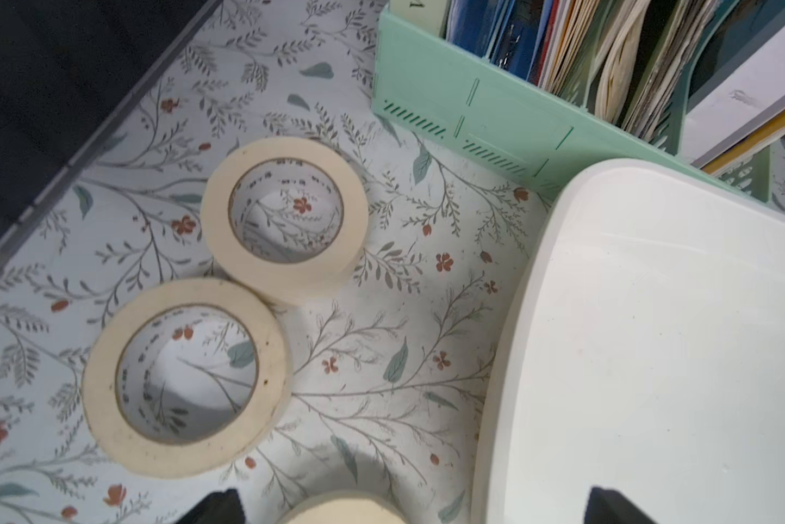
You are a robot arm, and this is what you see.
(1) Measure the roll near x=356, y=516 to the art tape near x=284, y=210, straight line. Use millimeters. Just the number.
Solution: 220
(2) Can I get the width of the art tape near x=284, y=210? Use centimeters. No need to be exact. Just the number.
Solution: 11
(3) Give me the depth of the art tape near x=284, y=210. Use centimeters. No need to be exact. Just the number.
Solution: 30
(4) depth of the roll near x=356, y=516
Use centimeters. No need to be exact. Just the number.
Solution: 22
